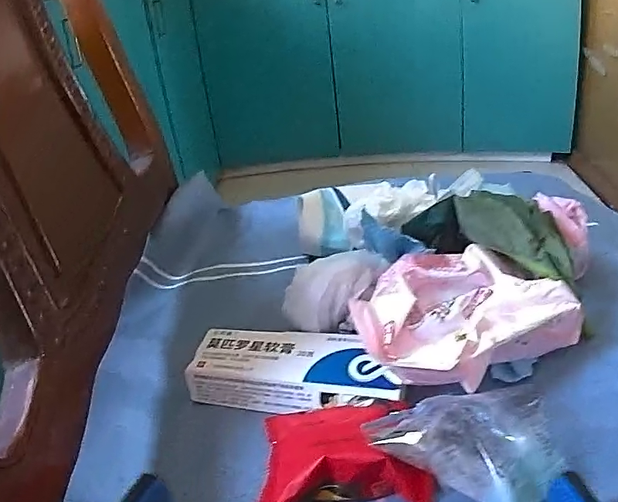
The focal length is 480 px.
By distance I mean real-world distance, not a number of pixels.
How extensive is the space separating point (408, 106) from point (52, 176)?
4.744ft

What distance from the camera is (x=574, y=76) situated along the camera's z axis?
142.4 cm

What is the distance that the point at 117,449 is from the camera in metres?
0.264

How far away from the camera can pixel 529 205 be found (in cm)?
28.3

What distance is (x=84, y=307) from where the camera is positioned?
0.829ft

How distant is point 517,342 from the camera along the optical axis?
0.245 meters

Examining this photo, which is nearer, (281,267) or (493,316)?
(493,316)

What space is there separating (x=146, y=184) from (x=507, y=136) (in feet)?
4.899

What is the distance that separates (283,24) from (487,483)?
4.969 feet

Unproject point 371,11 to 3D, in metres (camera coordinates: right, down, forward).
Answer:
(0.176, -0.780, 1.385)

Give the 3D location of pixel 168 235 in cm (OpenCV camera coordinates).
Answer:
(-13.0, -1.7, 43.1)

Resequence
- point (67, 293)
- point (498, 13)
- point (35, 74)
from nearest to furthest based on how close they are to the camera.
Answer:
point (67, 293), point (35, 74), point (498, 13)

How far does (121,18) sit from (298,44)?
664mm

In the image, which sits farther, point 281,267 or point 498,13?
point 498,13

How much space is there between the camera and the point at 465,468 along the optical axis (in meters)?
0.182

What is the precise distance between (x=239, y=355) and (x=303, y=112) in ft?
4.593

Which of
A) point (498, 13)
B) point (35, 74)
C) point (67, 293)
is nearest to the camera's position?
point (67, 293)

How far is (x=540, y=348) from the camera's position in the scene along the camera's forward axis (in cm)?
25.7

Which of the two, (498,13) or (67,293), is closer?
(67,293)

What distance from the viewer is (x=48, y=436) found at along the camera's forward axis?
7.11 inches

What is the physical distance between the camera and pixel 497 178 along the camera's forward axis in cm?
46.8

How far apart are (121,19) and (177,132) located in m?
0.405

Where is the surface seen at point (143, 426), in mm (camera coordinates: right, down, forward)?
(-109, 108, 277)
